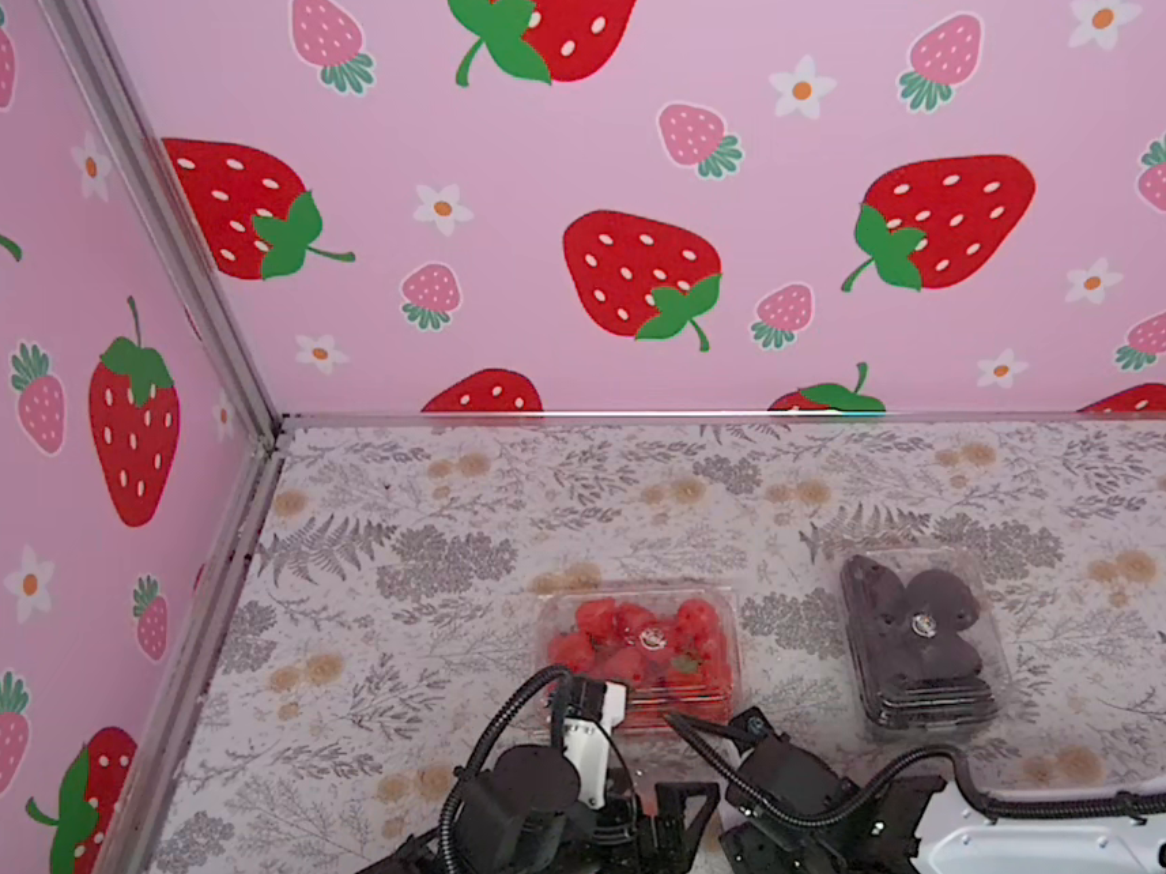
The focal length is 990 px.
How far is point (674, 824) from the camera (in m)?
0.704
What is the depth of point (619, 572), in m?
1.096
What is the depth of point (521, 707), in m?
0.612
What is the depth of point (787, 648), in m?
1.034
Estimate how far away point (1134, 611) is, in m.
1.063
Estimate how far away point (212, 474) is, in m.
1.222
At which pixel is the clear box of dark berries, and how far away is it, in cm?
(925, 659), 95.6 cm
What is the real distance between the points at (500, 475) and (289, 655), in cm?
31.2
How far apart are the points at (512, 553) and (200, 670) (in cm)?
34.6
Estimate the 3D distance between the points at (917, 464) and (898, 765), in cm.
56.4
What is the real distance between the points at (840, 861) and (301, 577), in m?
0.690
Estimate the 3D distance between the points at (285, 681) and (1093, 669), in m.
0.825
